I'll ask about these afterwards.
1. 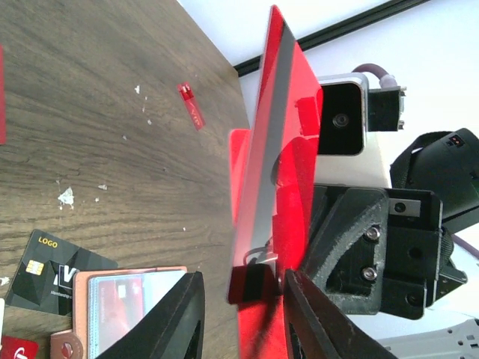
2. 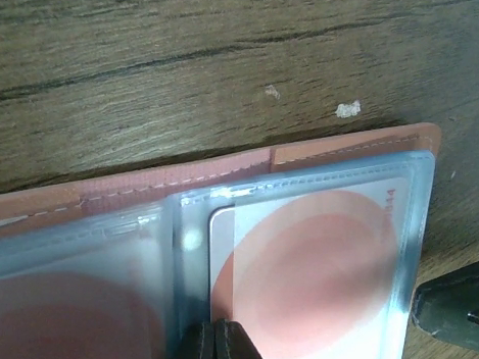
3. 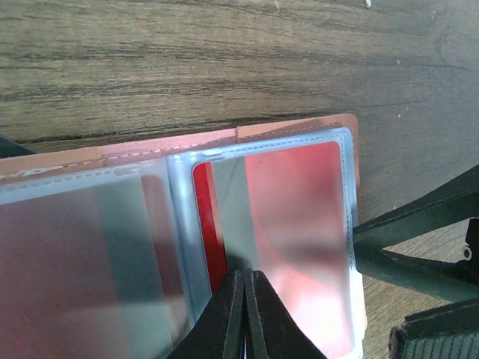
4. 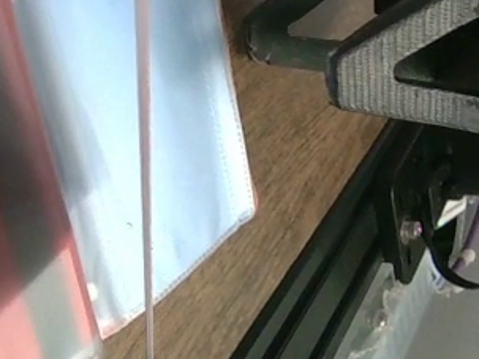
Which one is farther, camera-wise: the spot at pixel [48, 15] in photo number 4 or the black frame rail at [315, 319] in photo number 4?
the black frame rail at [315, 319] in photo number 4
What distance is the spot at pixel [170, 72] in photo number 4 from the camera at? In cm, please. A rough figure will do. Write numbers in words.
sixteen centimetres
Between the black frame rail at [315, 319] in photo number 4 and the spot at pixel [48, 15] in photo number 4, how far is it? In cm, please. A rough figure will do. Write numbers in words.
nineteen centimetres
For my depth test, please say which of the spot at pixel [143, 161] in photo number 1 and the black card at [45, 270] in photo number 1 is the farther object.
the spot at pixel [143, 161] in photo number 1
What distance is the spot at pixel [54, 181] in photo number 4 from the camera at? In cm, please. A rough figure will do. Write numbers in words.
thirteen centimetres
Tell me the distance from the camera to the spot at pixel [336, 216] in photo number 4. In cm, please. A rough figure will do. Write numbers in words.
twenty-nine centimetres
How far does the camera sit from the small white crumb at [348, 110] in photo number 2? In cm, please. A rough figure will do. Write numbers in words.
ten centimetres
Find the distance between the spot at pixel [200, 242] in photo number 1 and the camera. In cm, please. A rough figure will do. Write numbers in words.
forty-three centimetres
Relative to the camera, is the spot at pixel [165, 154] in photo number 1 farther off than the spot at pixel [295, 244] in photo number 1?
yes
